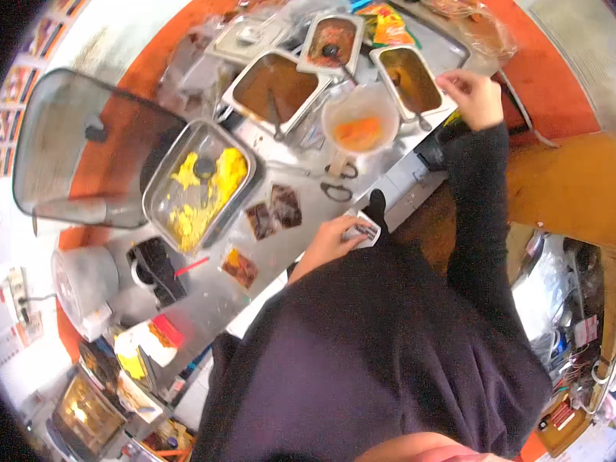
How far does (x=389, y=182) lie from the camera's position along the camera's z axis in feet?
4.277

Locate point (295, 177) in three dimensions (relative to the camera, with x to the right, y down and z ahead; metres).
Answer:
(-0.029, -0.120, 0.528)

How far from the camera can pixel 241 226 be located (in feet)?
1.802

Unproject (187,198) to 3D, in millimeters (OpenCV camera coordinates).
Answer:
(-315, -85, 555)

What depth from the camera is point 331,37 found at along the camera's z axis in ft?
1.305

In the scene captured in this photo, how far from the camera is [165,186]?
53.0 cm

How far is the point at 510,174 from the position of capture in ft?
1.847

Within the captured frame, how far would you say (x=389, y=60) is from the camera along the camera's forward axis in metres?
0.421

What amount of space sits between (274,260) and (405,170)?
42.66 inches

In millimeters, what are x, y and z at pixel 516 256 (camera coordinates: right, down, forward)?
(634, 80, 507)

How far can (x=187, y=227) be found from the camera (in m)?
0.551

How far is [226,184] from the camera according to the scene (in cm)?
48.4

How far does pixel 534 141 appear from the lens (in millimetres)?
517
